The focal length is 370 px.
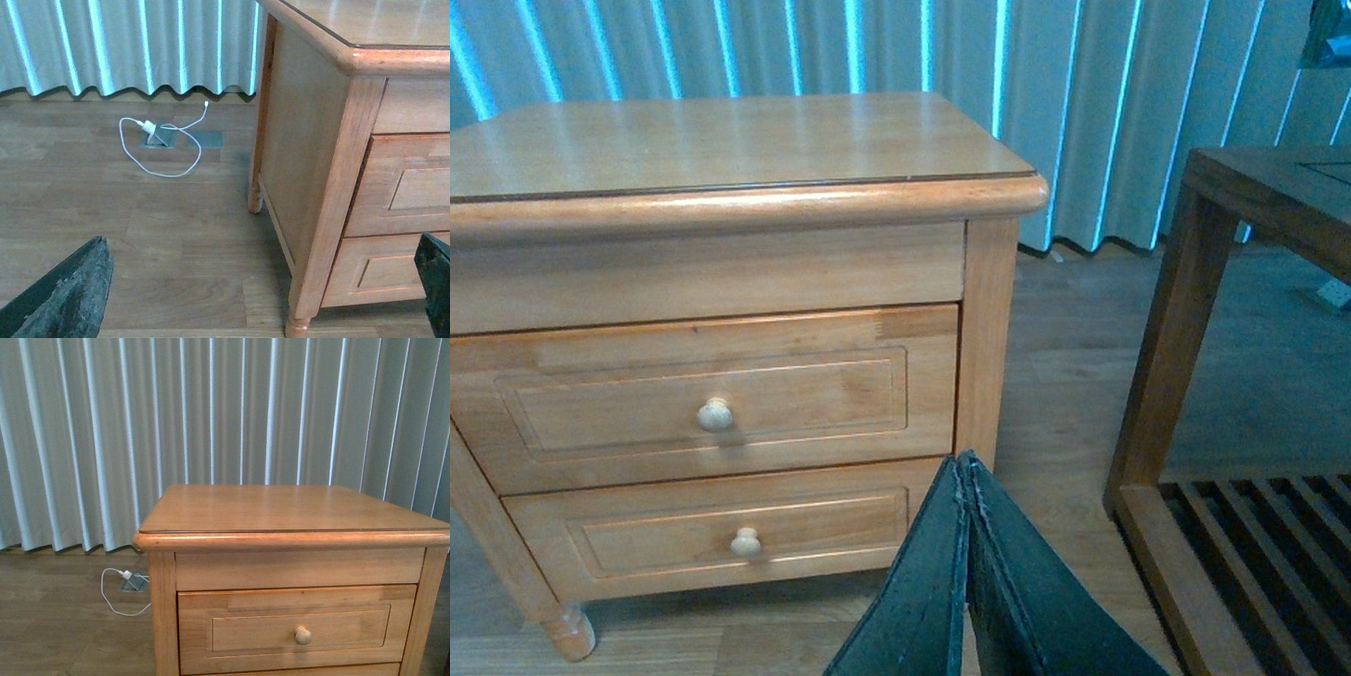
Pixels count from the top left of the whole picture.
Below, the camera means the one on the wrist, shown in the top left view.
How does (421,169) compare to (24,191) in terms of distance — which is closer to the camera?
(421,169)

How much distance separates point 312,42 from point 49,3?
1.257m

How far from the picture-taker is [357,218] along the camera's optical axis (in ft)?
1.536

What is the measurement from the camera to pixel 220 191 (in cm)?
103.7

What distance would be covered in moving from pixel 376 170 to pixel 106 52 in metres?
1.305

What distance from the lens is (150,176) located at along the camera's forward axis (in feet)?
3.599

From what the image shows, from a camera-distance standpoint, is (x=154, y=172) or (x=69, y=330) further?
(x=154, y=172)

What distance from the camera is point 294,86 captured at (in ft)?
1.796

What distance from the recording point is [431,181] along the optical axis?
448 mm

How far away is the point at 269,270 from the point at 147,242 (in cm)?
29.0

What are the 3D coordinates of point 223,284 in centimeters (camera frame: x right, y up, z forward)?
(-0.4, -23.9, 76.1)

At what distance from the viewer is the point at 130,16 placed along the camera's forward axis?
139.6cm

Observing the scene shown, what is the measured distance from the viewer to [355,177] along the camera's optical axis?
0.428 metres

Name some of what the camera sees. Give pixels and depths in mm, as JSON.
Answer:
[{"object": "white plug", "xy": [150, 125], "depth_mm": 1298}]

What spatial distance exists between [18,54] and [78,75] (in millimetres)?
221

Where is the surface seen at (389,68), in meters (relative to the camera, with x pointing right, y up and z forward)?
(0.151, 0.092, 0.341)

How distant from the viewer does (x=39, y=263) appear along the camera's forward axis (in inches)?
31.28

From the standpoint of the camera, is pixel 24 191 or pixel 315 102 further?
pixel 24 191
